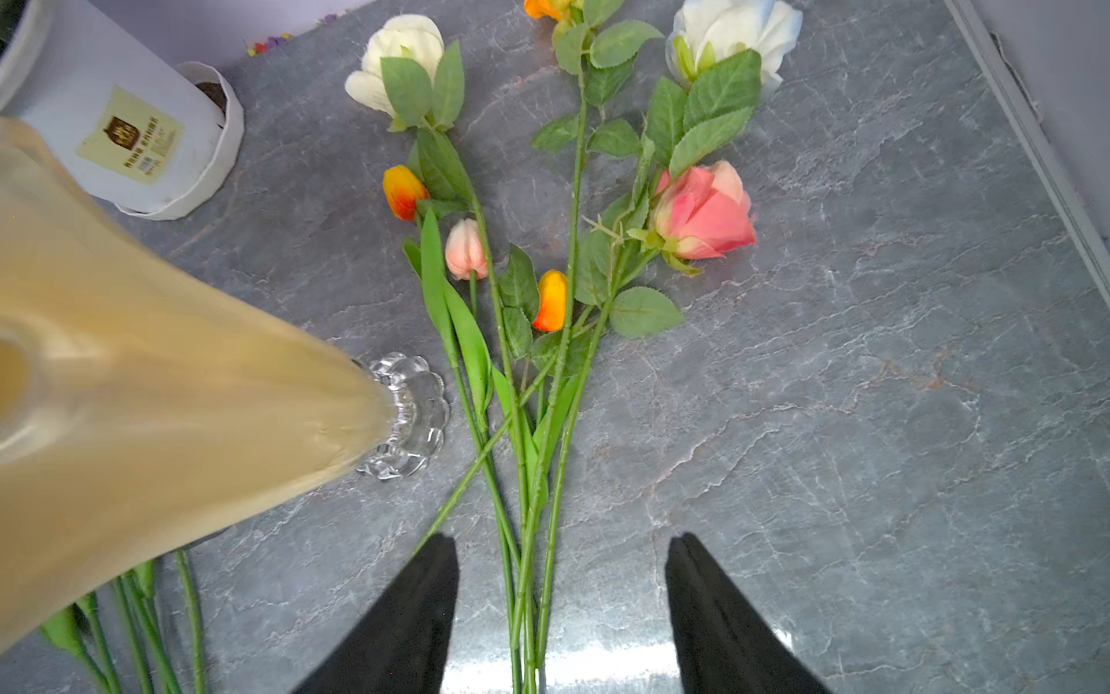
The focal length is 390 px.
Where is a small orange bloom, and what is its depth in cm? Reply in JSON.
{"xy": [402, 186], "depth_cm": 31.2}
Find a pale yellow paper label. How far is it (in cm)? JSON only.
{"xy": [133, 143], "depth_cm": 33.4}
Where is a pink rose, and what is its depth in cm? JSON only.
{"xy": [703, 208], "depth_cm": 23.3}
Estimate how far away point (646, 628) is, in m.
0.242
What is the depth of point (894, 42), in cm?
27.8
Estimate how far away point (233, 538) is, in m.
0.319
